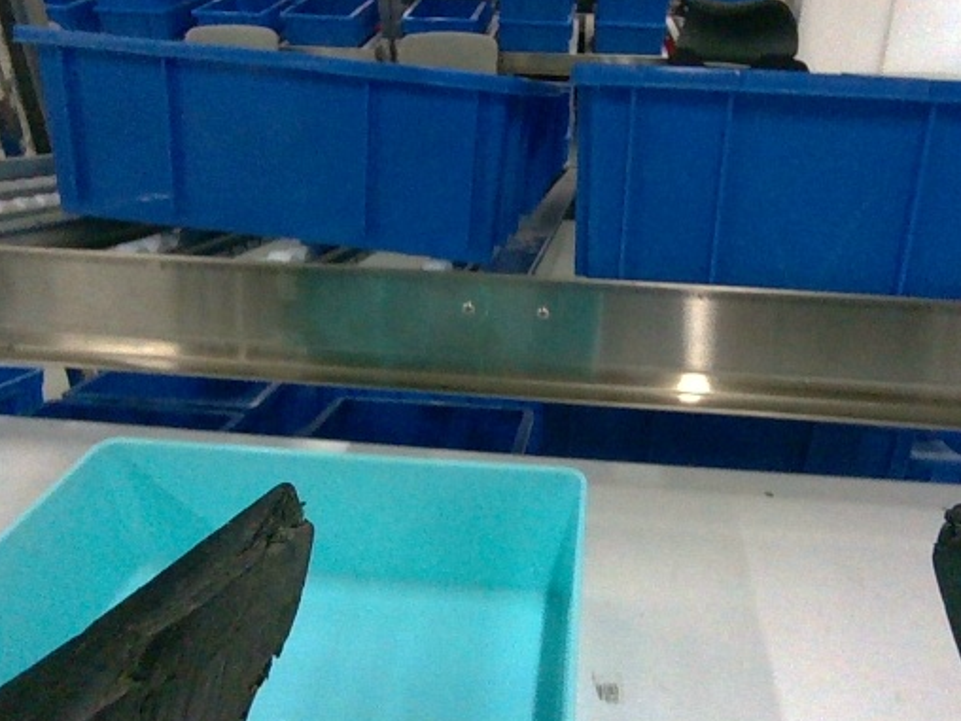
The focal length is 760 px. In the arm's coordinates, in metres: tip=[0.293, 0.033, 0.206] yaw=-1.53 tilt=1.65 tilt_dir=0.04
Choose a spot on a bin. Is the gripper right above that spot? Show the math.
Bin: pixel (445, 589)
Spot straight below the gripper: below the image
Error right in the image ~ -0.080 m
Error up in the image ~ 0.299 m
Image right, in the arm's axes = (cos(yaw), sin(yaw)) = (cos(-1.53), sin(-1.53)) = (0.041, -0.999)
Image up, in the arm's axes = (-sin(yaw), cos(yaw)) = (0.999, 0.041)
Move = error right * image right + error up * image up = -0.080 * (0.041, -0.999) + 0.299 * (0.999, 0.041) = (0.295, 0.092) m
Target = tip + move = (0.293, 0.033) + (0.295, 0.092) = (0.588, 0.125) m
Length of the move = sqrt(0.295**2 + 0.092**2) = 0.309 m
Lined up (within 0.02 m)? 0.309 >= 0.02, so no
